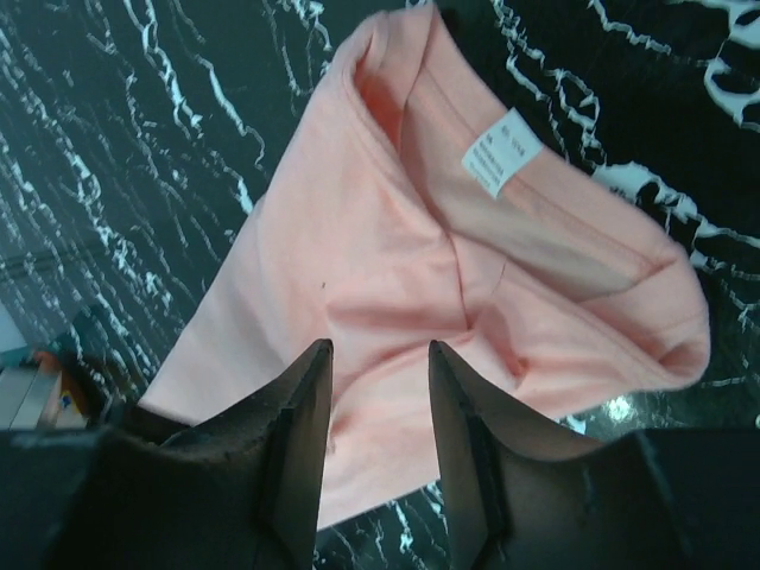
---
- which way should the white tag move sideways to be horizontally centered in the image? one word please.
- Left
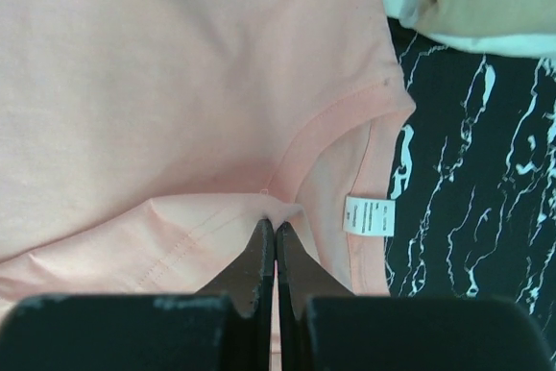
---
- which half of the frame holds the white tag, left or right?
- Right
